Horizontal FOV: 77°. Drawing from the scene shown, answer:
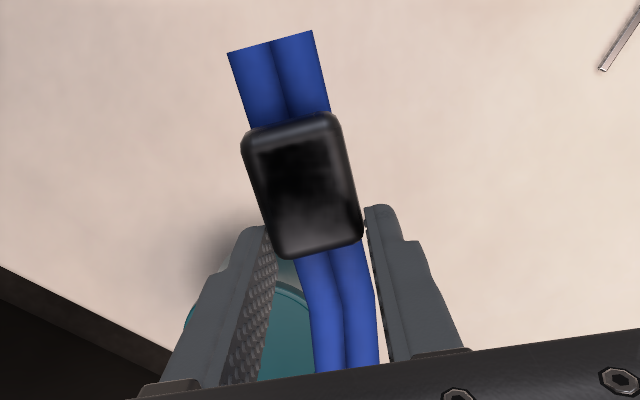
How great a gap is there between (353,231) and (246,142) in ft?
0.158

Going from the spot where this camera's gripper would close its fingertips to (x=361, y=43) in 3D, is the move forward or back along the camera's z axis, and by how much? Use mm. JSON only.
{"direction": "forward", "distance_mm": 174}

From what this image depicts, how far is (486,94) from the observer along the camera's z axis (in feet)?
1.115

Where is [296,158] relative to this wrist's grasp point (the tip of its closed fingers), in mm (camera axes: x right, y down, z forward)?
(-8, -28, -21)

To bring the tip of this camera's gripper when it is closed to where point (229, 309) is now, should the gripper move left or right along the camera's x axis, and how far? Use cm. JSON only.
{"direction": "left", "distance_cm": 2.4}

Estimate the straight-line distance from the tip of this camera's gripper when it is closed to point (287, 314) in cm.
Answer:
20.0

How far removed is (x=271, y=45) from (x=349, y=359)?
0.136 meters

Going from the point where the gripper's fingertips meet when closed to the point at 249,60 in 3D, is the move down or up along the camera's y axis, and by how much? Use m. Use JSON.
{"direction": "up", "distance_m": 0.060}

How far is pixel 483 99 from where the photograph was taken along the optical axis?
342 millimetres

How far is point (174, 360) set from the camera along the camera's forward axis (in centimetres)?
9.1

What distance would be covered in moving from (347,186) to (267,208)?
0.028 m

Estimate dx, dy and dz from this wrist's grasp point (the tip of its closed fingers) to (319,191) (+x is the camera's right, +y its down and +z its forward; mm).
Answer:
(0, -17, -16)

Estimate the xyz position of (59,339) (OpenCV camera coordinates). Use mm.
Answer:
(-897, 480, 1389)

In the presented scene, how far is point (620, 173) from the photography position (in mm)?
365

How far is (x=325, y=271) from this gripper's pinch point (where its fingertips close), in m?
0.019

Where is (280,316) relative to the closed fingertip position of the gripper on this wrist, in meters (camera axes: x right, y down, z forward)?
(-0.033, 0.082, 0.182)

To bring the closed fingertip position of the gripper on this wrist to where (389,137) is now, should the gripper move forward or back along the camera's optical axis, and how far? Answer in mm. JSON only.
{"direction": "forward", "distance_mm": 205}

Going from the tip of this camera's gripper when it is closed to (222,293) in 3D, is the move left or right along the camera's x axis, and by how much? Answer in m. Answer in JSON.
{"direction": "left", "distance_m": 0.027}

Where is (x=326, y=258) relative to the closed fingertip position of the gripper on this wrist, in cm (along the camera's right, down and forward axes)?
(0.3, 0.9, 1.2)

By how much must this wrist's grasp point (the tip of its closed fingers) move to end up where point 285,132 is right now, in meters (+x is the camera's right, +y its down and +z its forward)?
(-0.011, -0.036, -0.023)
